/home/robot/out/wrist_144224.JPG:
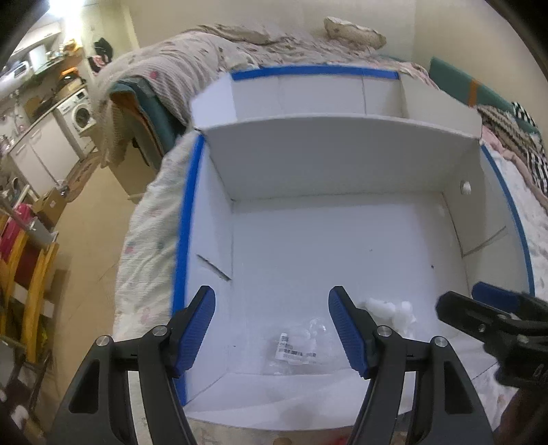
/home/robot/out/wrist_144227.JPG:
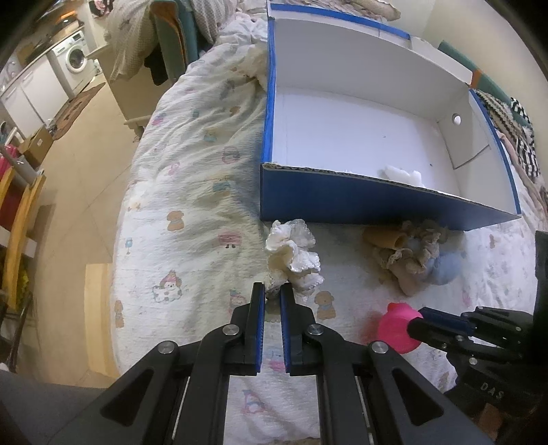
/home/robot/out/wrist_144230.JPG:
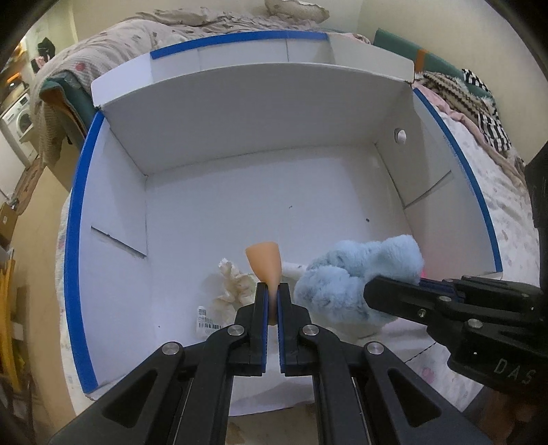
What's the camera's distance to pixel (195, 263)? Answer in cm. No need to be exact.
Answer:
20
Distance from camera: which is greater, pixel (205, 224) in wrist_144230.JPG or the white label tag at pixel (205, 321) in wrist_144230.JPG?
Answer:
pixel (205, 224) in wrist_144230.JPG
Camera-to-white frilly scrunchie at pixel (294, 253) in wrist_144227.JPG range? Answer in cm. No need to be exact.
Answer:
11
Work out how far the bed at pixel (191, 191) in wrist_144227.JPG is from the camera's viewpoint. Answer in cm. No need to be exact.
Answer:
22
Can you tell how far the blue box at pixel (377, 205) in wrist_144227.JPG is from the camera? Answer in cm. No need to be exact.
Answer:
15
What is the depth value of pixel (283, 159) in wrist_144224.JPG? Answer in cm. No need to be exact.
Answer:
21
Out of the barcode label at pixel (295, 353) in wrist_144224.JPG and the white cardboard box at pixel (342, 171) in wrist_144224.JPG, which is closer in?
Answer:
barcode label
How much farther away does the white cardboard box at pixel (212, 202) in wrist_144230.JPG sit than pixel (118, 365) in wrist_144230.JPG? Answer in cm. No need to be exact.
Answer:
13
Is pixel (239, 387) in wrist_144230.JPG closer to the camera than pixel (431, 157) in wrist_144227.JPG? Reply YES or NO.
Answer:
YES
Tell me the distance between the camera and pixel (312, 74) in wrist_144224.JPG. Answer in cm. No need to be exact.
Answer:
30
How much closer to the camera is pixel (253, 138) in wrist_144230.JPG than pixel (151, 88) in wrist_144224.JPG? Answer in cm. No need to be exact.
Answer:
9
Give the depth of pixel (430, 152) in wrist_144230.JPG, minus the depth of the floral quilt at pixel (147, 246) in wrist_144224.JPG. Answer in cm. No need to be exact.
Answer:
-9
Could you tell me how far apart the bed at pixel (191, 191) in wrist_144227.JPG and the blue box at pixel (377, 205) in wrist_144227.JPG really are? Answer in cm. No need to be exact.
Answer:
18
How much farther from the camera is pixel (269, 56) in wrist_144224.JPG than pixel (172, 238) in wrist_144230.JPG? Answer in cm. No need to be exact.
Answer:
70
